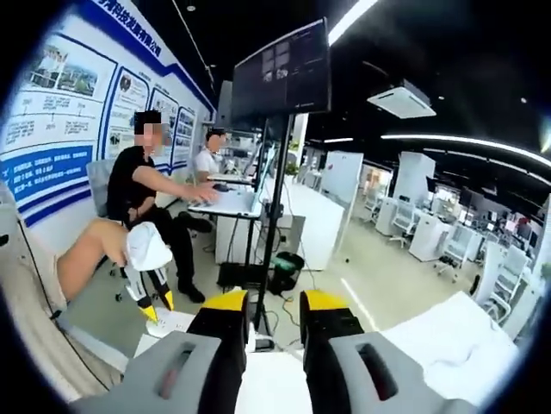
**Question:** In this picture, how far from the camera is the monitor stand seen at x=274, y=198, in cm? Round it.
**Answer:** 78 cm from the camera.

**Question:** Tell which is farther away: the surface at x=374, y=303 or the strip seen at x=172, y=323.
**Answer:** Probably the surface at x=374, y=303.

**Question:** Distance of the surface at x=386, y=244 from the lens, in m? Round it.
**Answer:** The depth is 2.95 m.

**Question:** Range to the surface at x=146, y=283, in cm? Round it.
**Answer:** Estimated at 116 cm.

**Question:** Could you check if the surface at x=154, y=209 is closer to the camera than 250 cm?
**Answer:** Yep

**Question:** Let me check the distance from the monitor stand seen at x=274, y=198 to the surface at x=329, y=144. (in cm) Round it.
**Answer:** Best guess: 447 cm.

